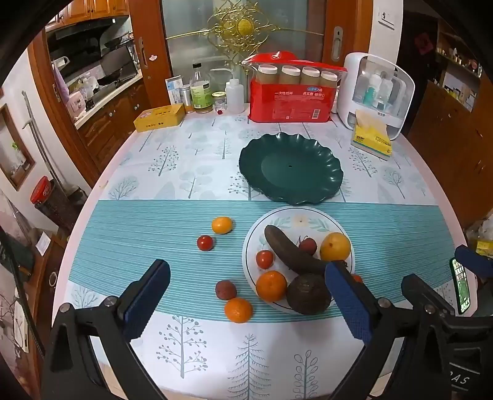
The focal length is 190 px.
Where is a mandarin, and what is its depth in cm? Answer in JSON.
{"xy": [271, 285], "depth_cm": 24.5}
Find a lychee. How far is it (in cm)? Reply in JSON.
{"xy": [226, 289], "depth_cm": 25.1}
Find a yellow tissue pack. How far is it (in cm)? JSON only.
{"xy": [371, 137], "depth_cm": 44.6}
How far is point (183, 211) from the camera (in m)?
0.37
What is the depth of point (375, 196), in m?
0.38
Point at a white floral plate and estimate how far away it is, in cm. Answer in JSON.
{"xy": [308, 220], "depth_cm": 34.9}
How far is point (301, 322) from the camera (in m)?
0.24
